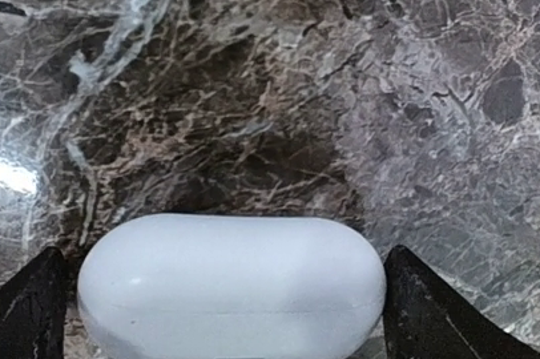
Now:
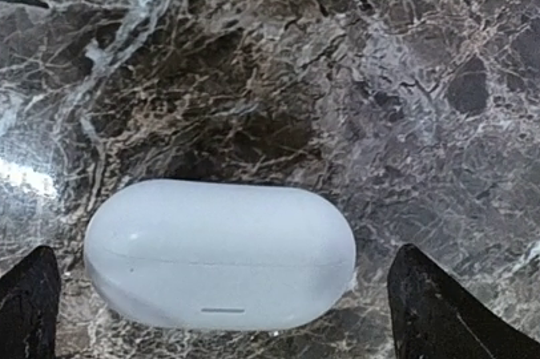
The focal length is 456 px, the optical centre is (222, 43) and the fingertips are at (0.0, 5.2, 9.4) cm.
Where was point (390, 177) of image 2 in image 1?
[420, 198]
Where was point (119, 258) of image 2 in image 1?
[117, 309]
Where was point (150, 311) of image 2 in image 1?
out of view
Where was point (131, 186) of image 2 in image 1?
[127, 222]
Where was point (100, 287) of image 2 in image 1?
[96, 335]
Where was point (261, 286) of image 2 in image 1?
[282, 333]
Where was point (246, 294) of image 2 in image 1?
[265, 343]
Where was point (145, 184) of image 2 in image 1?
[144, 220]
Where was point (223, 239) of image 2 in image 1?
[239, 284]
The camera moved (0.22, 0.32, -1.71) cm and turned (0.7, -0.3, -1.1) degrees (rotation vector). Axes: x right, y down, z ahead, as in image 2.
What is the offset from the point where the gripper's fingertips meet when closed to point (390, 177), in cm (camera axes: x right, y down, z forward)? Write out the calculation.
In image 1: (420, 198)
Lens distortion: too large to triangulate
Estimated depth ≈ 12.0 cm
Right of the camera ≈ 4.8 cm
Down from the camera ≈ 3.8 cm
From the fingertips = (right, down, depth) - fingertips = (4.8, 3.8, 12.0) - (0.0, 5.2, 9.4) = (4.8, -1.4, 2.6) cm
Between the fingers? no
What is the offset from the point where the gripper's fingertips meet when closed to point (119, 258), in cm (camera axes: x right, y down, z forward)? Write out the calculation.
In image 1: (117, 309)
Lens distortion: too large to triangulate
Estimated depth ≈ 9.3 cm
Right of the camera ≈ -2.3 cm
Down from the camera ≈ 4.8 cm
From the fingertips = (right, down, depth) - fingertips = (-2.3, 4.8, 9.3) - (0.0, 5.2, 9.4) = (-2.3, -0.4, -0.1) cm
Between the fingers? maybe
